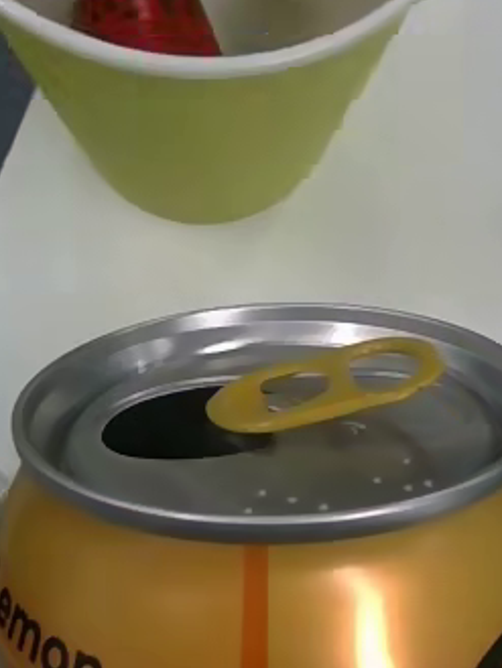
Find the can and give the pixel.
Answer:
[291,587]

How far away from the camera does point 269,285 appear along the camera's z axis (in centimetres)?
49.0

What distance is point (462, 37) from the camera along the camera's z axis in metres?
0.529

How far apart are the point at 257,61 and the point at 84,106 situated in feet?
0.287

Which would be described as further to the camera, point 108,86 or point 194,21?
point 194,21

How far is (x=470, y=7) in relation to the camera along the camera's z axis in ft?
1.750

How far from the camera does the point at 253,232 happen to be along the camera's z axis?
0.497 metres

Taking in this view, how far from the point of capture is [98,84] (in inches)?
10.84

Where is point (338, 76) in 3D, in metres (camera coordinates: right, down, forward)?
(0.031, -0.089, 0.289)

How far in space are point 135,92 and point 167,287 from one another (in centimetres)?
21.9

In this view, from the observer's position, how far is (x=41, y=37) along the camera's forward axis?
25.6cm

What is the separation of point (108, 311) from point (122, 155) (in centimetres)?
13.4

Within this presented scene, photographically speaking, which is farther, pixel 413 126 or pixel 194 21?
pixel 413 126

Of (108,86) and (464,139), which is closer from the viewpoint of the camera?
(108,86)

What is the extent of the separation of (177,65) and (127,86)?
2.4cm

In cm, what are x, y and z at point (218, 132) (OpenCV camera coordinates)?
(-1.2, -7.5, 31.3)

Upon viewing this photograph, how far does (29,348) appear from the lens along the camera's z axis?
0.474m

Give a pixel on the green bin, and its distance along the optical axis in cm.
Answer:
(222, 141), 32.3 cm

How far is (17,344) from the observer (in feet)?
1.555
